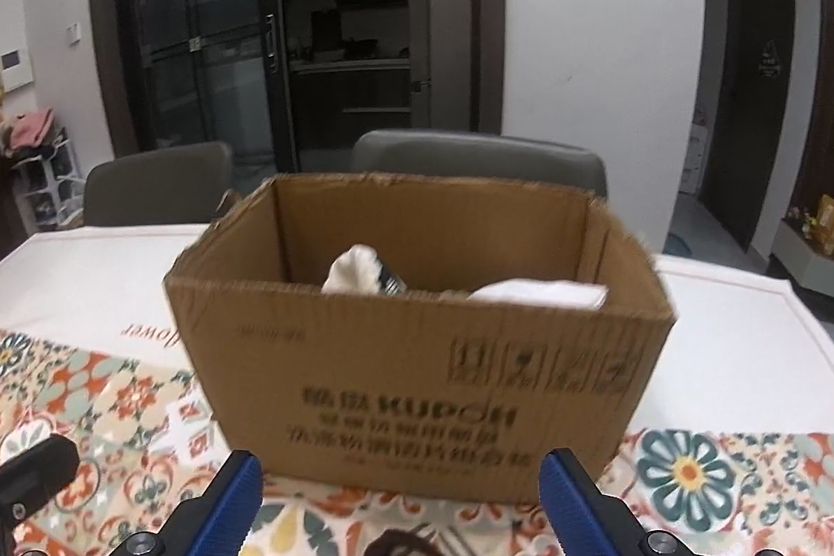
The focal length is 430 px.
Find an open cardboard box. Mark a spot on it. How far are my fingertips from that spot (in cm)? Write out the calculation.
Where the fingertips would meet: at (404, 456), depth ≈ 12.9 cm
Open cardboard box: at (429, 374), depth ≈ 18.5 cm
Forward = object depth - fingertip depth = 18.5 - 12.9 = 5.6 cm
Right of the fingertips ≈ 1.1 cm
Down from the fingertips ≈ -2.1 cm
Distance = √(forward² + right² + down²) = √(5.6² + 1.1² + (-2.1)²) = 6.1 cm
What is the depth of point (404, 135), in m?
0.56
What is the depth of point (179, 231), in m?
0.60
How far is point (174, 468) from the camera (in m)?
0.28
